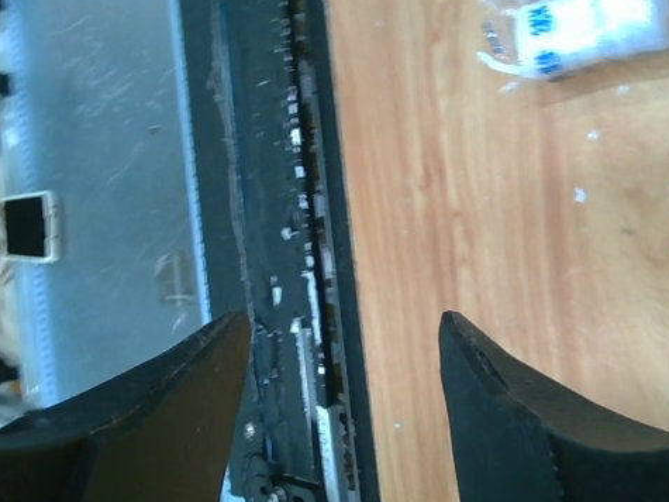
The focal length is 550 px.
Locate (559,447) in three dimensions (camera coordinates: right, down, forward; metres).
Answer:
(0.025, 0.022, 0.060)

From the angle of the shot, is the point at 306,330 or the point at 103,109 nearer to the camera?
the point at 306,330

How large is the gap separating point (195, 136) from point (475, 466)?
38.3 centimetres

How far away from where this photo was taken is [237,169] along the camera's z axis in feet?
1.319

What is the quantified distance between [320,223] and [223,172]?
9.8cm

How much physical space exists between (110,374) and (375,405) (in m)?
0.346

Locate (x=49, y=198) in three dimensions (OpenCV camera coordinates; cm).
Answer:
(-31.7, -5.9, 62.8)

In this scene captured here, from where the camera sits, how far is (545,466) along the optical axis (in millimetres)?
63

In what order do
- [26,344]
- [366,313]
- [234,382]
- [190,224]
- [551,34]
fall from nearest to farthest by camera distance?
[234,382]
[551,34]
[366,313]
[190,224]
[26,344]

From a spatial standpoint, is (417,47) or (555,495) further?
(417,47)

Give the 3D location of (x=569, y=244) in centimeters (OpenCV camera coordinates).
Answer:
(10.6, -0.3, 24.0)

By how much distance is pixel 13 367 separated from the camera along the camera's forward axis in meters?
1.019

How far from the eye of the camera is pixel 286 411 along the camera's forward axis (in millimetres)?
382

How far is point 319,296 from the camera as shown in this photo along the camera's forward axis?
35.9cm

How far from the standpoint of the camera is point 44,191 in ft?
2.081

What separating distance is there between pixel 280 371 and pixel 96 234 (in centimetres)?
29.1

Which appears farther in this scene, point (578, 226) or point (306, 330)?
point (306, 330)

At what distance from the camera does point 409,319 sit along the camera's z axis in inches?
12.02

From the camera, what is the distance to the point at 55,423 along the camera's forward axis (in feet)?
0.255

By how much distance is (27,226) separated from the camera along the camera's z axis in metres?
0.671

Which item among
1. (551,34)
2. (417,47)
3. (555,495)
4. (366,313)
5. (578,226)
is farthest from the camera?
(366,313)

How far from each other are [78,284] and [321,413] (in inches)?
14.47

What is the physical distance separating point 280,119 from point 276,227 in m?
0.073
